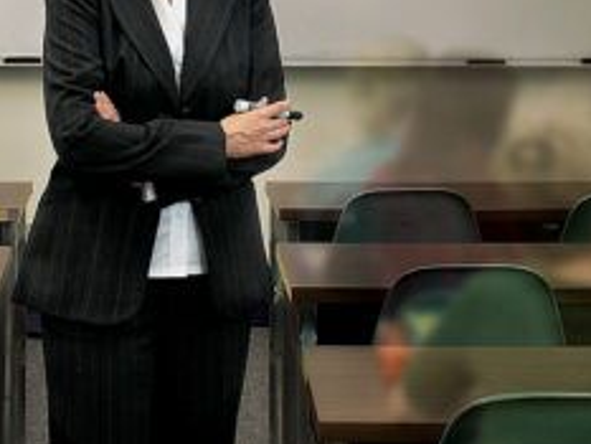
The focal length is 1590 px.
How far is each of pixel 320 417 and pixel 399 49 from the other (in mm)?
3748

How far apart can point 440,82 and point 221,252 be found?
3765 mm

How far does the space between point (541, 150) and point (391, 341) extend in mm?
3232

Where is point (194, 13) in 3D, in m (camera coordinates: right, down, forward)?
(-0.14, -0.28, 2.13)

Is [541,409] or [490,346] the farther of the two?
[490,346]

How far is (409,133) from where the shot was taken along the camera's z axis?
5.78 m

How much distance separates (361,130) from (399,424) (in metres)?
3.72

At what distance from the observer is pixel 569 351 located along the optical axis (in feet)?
8.07

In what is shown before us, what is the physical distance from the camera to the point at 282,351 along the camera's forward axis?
344cm

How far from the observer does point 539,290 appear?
2.72 m

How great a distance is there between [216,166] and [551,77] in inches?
156

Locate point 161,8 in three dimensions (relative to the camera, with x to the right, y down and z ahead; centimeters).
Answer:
(-18, -29, 215)

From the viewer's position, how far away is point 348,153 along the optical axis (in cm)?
576

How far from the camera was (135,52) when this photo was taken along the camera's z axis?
2.12m

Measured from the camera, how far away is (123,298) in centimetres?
208

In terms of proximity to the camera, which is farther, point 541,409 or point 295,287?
point 295,287

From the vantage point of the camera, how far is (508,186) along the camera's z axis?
4500mm

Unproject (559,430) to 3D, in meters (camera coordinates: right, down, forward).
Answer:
(0.30, 0.23, 1.87)

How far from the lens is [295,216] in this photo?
4059 millimetres

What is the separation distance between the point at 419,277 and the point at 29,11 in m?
3.22
